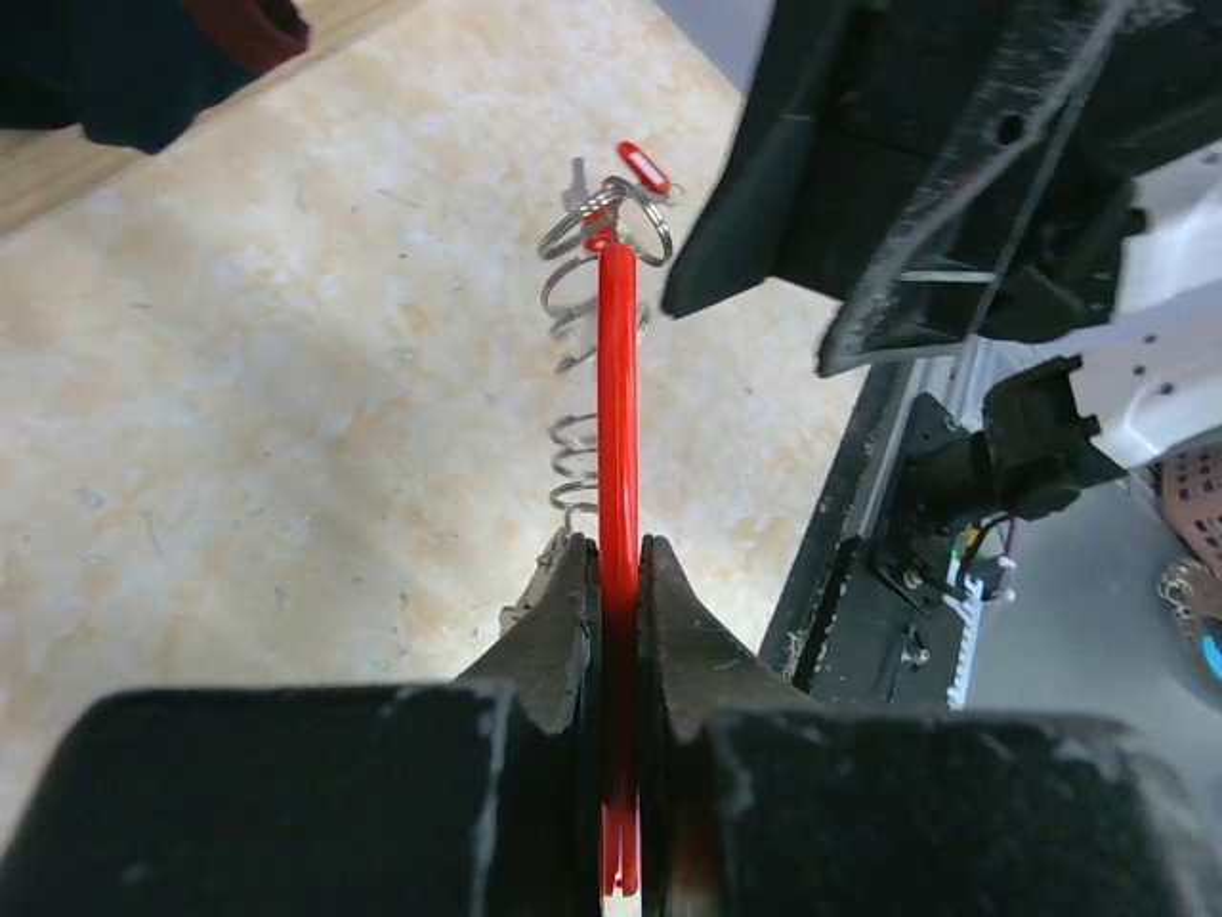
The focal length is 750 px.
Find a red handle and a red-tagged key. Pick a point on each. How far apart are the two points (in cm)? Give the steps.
Red handle: pixel (617, 258), depth: about 11.6 cm
Red-tagged key: pixel (646, 170), depth: about 54.8 cm
Difference across the image: about 18.2 cm
Depth difference = 54.8 - 11.6 = 43.2 cm
Total distance = sqrt(difference across the image^2 + depth difference^2) = sqrt(18.2^2 + 43.2^2) = 46.9 cm
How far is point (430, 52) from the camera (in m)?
0.479
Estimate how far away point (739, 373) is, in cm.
52.9
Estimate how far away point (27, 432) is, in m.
0.288
